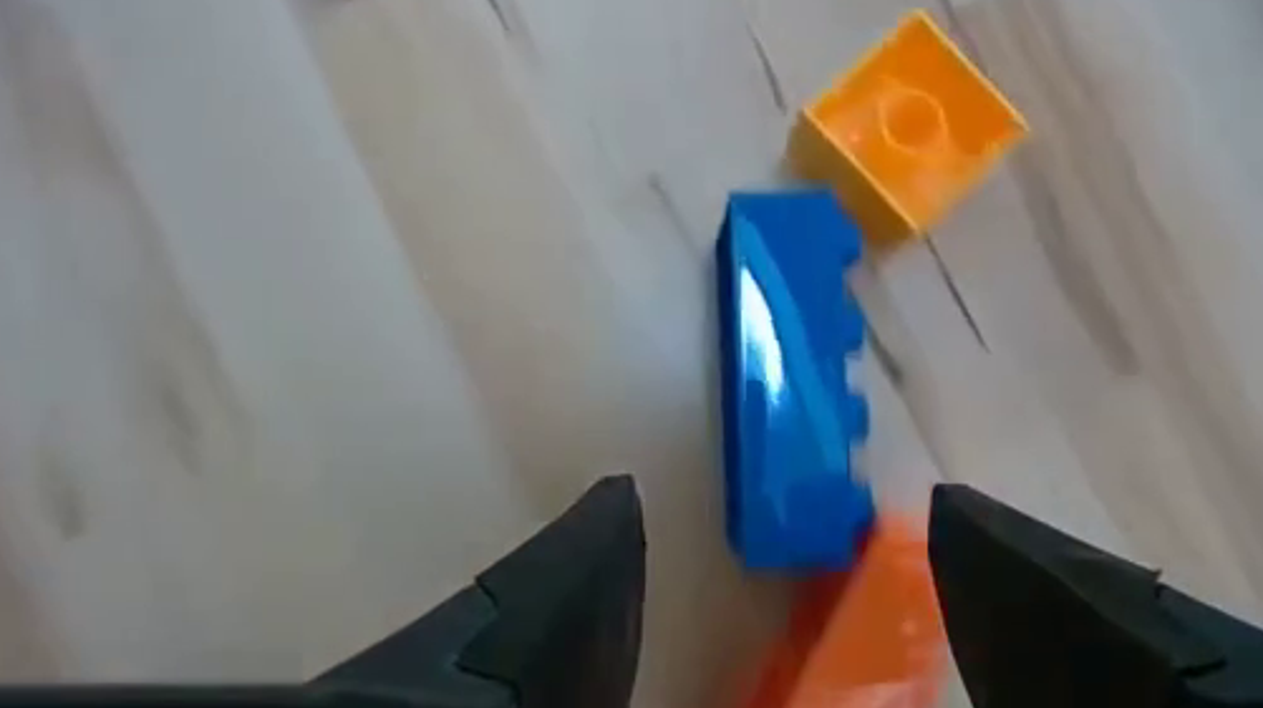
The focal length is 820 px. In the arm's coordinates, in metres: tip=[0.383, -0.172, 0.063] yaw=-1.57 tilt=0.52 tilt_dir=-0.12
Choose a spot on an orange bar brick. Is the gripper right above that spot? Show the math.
Orange bar brick: pixel (838, 668)
Where the gripper would land: (767, 510)
Gap right in the picture ≈ 0.012 m
Gap up in the picture ≈ -0.026 m
Picture right, in the arm's axes = (cos(yaw), sin(yaw)) = (cos(-1.57), sin(-1.57)) = (0.001, -1.000)
Picture up, in the arm's axes = (-sin(yaw), cos(yaw)) = (1.000, 0.001)
Move = gap right × picture right + gap up × picture up = 0.012 × (0.001, -1.000) + (-0.026) × (1.000, 0.001) = (-0.026, -0.012) m
Target = tip + move = (0.383, -0.172) + (-0.026, -0.012) = (0.357, -0.184) m
Distance to move = √((-0.026)² + (-0.012)²) = 0.029 m
Lined up (within 0.02 m)? 0.029 ≥ 0.02, so no
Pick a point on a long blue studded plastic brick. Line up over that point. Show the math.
Long blue studded plastic brick: pixel (792, 396)
Where the gripper would land: (767, 510)
Gap right in the picture ≈ 0.004 m
Gap up in the picture ≈ 0.020 m
Picture right, in the arm's axes = (cos(yaw), sin(yaw)) = (cos(-1.57), sin(-1.57)) = (0.001, -1.000)
Picture up, in the arm's axes = (-sin(yaw), cos(yaw)) = (1.000, 0.001)
Move = gap right × picture right + gap up × picture up = 0.004 × (0.001, -1.000) + 0.020 × (1.000, 0.001) = (0.020, -0.004) m
Target = tip + move = (0.383, -0.172) + (0.020, -0.004) = (0.403, -0.176) m
Distance to move = √(0.020² + (-0.004)²) = 0.02040 m
Already lined up (within 0.02 m)? 0.02040 ≥ 0.02, so no
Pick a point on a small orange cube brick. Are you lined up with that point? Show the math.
Small orange cube brick: pixel (911, 122)
Where the gripper would land: (767, 510)
Gap right in the picture ≈ 0.030 m
Gap up in the picture ≈ 0.076 m
Picture right, in the arm's axes = (cos(yaw), sin(yaw)) = (cos(-1.57), sin(-1.57)) = (0.001, -1.000)
Picture up, in the arm's axes = (-sin(yaw), cos(yaw)) = (1.000, 0.001)
Move = gap right × picture right + gap up × picture up = 0.030 × (0.001, -1.000) + 0.076 × (1.000, 0.001) = (0.076, -0.030) m
Target = tip + move = (0.383, -0.172) + (0.076, -0.030) = (0.459, -0.202) m
Distance to move = √(0.076² + (-0.030)²) = 0.082 m
Lined up (within 0.02 m)? 0.082 ≥ 0.02, so no
